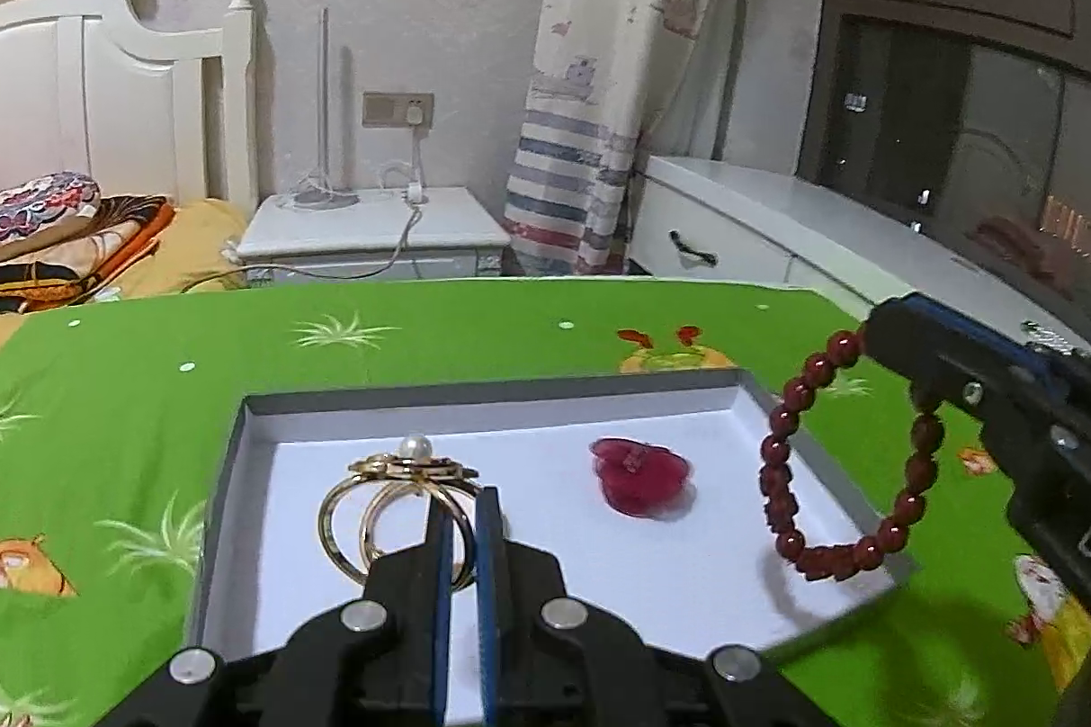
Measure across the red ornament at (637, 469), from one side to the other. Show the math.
Physical size ≈ 3.4 cm
Edge pixels: (628, 514), (643, 443)
Apparent size = √((643 − 628)² + (514 − 443)²) = 73 px
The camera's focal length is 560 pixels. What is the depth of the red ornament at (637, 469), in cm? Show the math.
Distance from the camera = focal length × physical size / apparent size = 560 × 3.4 / 73 = 26.1 cm
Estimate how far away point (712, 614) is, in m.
0.198
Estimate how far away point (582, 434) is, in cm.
29.5
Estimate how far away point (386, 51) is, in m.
1.151
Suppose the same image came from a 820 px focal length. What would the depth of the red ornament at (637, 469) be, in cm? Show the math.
Distance from the camera = focal length × physical size / apparent size = 820 × 3.4 / 73 = 38.2 cm
